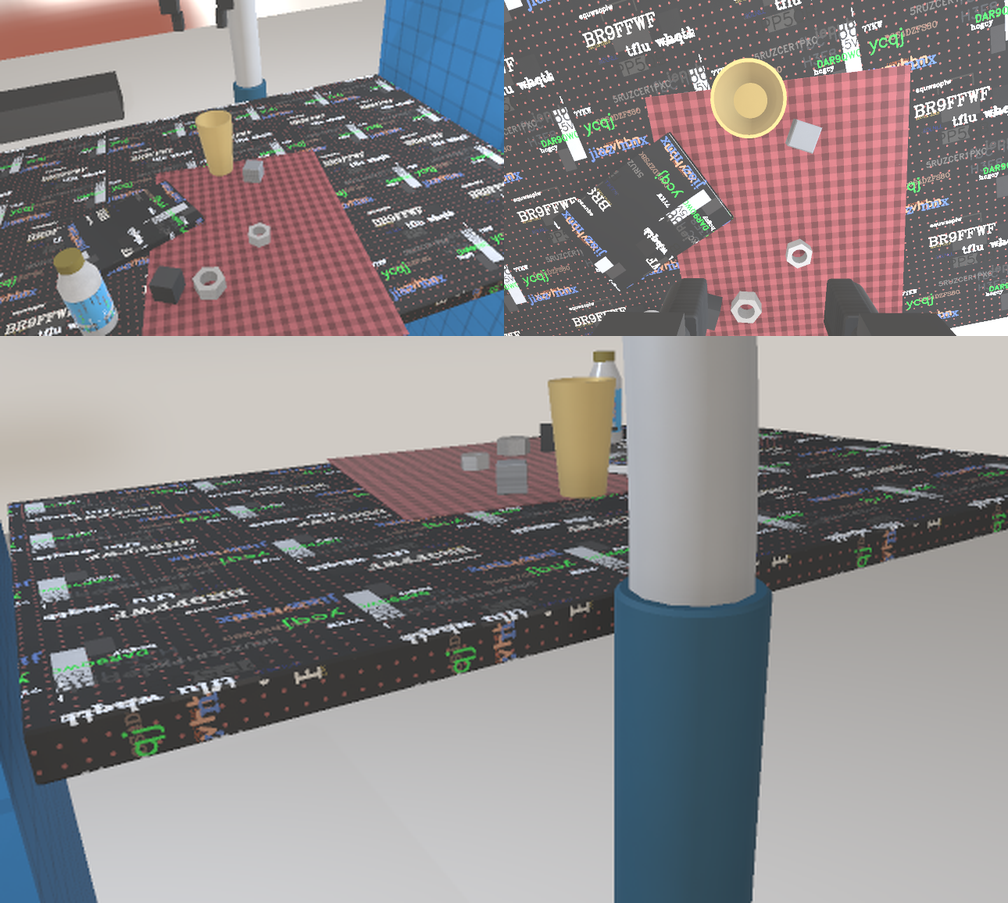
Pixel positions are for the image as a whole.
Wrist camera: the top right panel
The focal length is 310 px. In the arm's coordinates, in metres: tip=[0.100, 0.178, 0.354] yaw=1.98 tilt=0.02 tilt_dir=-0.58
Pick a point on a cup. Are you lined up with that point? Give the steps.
Cup: pixel (749, 98)
Spot straight below the gripper: (758, 163)
Offset right in the picture: about -0.013 m
Offset up in the picture: about 0.080 m
Picture right, in the arm's axes = (cos(yaw), sin(yaw)) = (cos(1.98), sin(1.98)) = (-0.398, 0.917)
Picture up, in the arm's axes = (-sin(yaw), cos(yaw)) = (-0.917, -0.398)
Move = offset right * picture right + offset up * picture up = -0.013 * (-0.398, 0.917) + 0.080 * (-0.917, -0.398) = (-0.068, -0.044) m
Goal = tip + move = (0.100, 0.178) + (-0.068, -0.044) = (0.032, 0.134) m
Length of the move = sqrt((-0.068)^2 + (-0.044)^2) = 0.081 m
Lined up (within 0.02 m)? 0.081 >= 0.02, so no
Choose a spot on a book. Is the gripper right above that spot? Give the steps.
Book: pixel (645, 213)
Spot straight below the gripper: (758, 163)
Offset right in the picture: about -0.150 m
Offset up in the picture: about -0.067 m
Picture right, in the arm's axes = (cos(yaw), sin(yaw)) = (cos(1.98), sin(1.98)) = (-0.398, 0.917)
Picture up, in the arm's axes = (-sin(yaw), cos(yaw)) = (-0.917, -0.398)
Move = offset right * picture right + offset up * picture up = -0.150 * (-0.398, 0.917) + (-0.067) * (-0.917, -0.398) = (0.121, -0.111) m
Goal = tip + move = (0.100, 0.178) + (0.121, -0.111) = (0.221, 0.067) m
Length of the move = sqrt(0.121^2 + (-0.111)^2) = 0.164 m
Lined up (within 0.02 m)? 0.164 >= 0.02, so no
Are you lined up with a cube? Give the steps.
Cube: pixel (803, 135)
Spot straight below the gripper: (758, 163)
Offset right in the picture: about 0.051 m
Offset up in the picture: about 0.038 m
Picture right, in the arm's axes = (cos(yaw), sin(yaw)) = (cos(1.98), sin(1.98)) = (-0.398, 0.917)
Picture up, in the arm's axes = (-sin(yaw), cos(yaw)) = (-0.917, -0.398)
Move = offset right * picture right + offset up * picture up = 0.051 * (-0.398, 0.917) + 0.038 * (-0.917, -0.398) = (-0.055, 0.032) m
Goal = tip + move = (0.100, 0.178) + (-0.055, 0.032) = (0.045, 0.210) m
Length of the move = sqrt((-0.055)^2 + 0.032^2) = 0.064 m
Lined up (within 0.02 m)? 0.064 >= 0.02, so no
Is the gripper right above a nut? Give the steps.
Nut: pixel (801, 259)
Spot straight below the gripper: (758, 163)
Offset right in the picture: about 0.060 m
Offset up in the picture: about -0.133 m
Picture right, in the arm's axes = (cos(yaw), sin(yaw)) = (cos(1.98), sin(1.98)) = (-0.398, 0.917)
Picture up, in the arm's axes = (-sin(yaw), cos(yaw)) = (-0.917, -0.398)
Move = offset right * picture right + offset up * picture up = 0.060 * (-0.398, 0.917) + (-0.133) * (-0.917, -0.398) = (0.098, 0.108) m
Goal = tip + move = (0.100, 0.178) + (0.098, 0.108) = (0.198, 0.286) m
Length of the move = sqrt(0.098^2 + 0.108^2) = 0.146 m
Lined up (within 0.02 m)? 0.146 >= 0.02, so no
